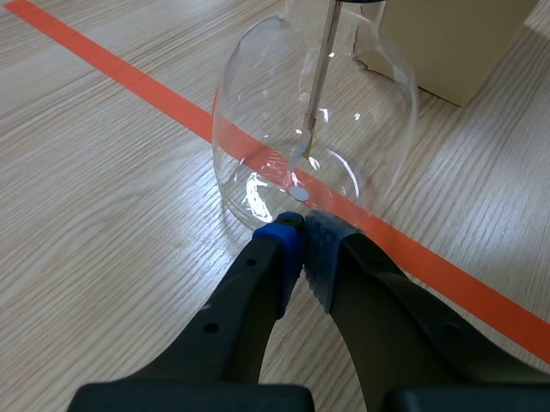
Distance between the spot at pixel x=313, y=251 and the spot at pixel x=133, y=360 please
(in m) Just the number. 0.095
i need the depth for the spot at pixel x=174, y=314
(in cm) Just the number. 15.8
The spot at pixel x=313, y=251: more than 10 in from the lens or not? no
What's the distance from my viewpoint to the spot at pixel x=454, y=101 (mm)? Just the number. 255
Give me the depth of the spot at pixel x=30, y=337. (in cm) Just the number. 14.8
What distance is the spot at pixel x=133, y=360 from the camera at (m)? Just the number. 0.146
